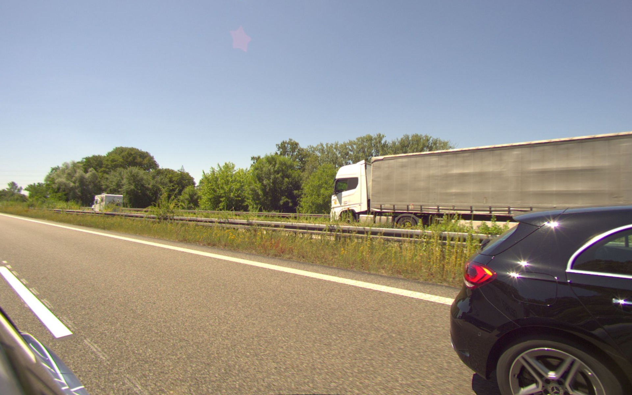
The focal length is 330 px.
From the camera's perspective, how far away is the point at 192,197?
2751 inches

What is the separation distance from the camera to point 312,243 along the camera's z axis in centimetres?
942

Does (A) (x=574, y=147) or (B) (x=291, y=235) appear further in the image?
(A) (x=574, y=147)

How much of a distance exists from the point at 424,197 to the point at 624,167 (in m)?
7.04

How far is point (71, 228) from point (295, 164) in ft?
114

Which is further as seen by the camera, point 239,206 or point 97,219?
point 239,206

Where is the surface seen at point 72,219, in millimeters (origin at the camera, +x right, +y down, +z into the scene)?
(-17250, 1635, 23709)

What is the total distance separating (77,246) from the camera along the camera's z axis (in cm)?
1116

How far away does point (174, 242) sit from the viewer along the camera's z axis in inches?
472

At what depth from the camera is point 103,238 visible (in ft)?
44.2

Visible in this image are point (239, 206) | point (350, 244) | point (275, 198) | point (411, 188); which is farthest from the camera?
point (239, 206)

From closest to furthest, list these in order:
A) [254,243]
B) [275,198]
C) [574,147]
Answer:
1. [254,243]
2. [574,147]
3. [275,198]

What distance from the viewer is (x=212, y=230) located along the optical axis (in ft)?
42.3

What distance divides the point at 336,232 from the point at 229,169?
50.2 metres

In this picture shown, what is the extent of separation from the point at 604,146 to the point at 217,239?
13977 millimetres

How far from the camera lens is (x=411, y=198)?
636 inches

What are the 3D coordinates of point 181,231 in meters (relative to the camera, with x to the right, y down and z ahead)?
(-5.63, 1.47, 14.23)

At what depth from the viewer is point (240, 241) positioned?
1024cm

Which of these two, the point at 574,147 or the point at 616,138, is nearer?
the point at 616,138

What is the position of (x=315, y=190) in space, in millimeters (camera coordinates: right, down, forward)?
(587, -753, 41434)

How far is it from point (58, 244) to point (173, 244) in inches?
169

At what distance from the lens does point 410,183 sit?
18.5m

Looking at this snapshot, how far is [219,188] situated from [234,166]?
15.7ft
